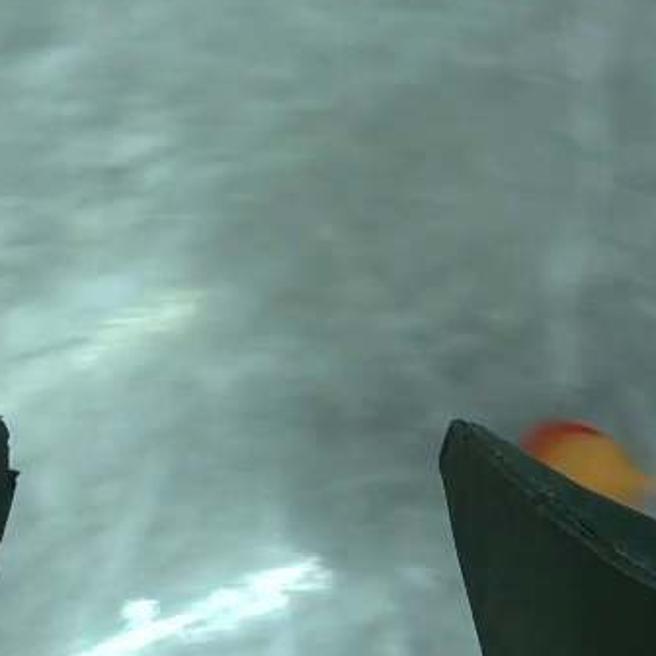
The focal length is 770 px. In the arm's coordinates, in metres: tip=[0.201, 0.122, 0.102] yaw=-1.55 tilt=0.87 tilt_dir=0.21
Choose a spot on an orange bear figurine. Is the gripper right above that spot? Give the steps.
Orange bear figurine: pixel (571, 448)
Where the gripper would land: (302, 398)
Gap right in the image ≈ 0.073 m
Gap up in the image ≈ -0.009 m
Image right, in the arm's axes = (cos(yaw), sin(yaw)) = (cos(-1.55), sin(-1.55)) = (0.021, -1.000)
Image up, in the arm's axes = (-sin(yaw), cos(yaw)) = (1.000, 0.021)
Move = gap right · image right + gap up · image up = 0.073 · (0.021, -1.000) + (-0.009) · (1.000, 0.021) = (-0.007, -0.073) m
New position = tip + move = (0.201, 0.122) + (-0.007, -0.073) = (0.194, 0.049) m
Distance to move = √((-0.007)² + (-0.073)²) = 0.073 m
Lined up (within 0.02 m)? 0.073 ≥ 0.02, so no
